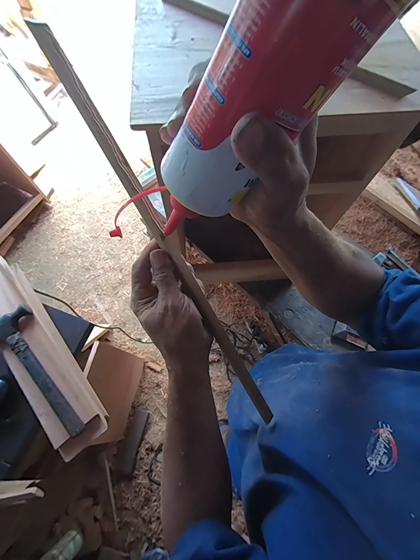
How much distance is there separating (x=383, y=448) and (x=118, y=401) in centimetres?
130.3

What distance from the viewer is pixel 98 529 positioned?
3.662 ft

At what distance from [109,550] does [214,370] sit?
0.85m

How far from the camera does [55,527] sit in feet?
3.49

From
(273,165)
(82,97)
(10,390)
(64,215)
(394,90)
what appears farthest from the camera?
(64,215)

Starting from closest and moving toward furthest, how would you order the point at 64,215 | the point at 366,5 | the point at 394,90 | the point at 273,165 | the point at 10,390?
the point at 366,5
the point at 273,165
the point at 394,90
the point at 10,390
the point at 64,215

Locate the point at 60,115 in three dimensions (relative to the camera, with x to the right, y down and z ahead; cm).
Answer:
(-118.5, -129.7, 206.4)

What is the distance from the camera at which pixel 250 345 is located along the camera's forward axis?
1408mm

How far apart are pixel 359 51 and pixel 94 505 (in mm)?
1609

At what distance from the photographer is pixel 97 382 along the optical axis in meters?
1.25

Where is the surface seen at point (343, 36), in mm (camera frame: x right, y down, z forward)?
(55, -101, 108)

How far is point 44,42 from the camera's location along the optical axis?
0.21 metres

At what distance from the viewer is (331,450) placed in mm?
256

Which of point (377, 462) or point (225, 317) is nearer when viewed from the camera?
point (377, 462)

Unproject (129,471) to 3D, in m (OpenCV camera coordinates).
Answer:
(-0.383, 0.916, 1.249)

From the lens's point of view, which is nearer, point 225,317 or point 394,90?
point 394,90

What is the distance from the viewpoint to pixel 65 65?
21.4 centimetres

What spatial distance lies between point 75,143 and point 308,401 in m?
2.39

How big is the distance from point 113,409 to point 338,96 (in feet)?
4.61

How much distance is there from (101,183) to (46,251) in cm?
60.2

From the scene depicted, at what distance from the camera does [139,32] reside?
1.572 ft

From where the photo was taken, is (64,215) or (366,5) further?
(64,215)

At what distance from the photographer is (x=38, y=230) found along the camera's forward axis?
1672 millimetres
